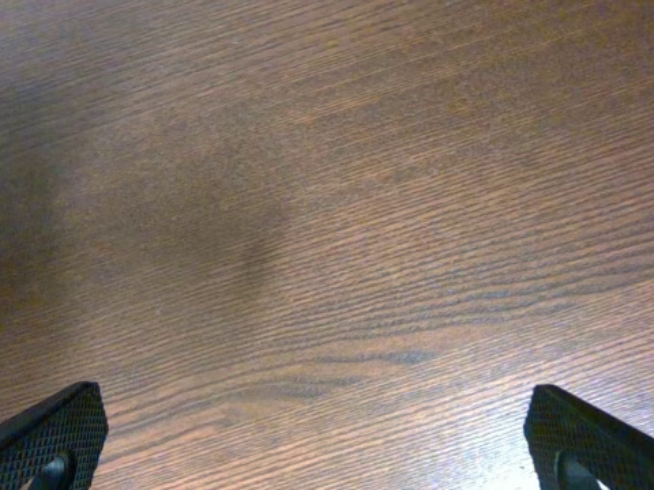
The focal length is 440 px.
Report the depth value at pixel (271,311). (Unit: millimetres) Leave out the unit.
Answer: 217
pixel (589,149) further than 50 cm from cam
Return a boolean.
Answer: false
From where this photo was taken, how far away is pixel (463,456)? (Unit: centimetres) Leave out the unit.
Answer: 20.4
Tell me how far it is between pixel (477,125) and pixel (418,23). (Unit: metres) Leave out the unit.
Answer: 0.068
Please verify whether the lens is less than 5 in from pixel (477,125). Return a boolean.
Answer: false
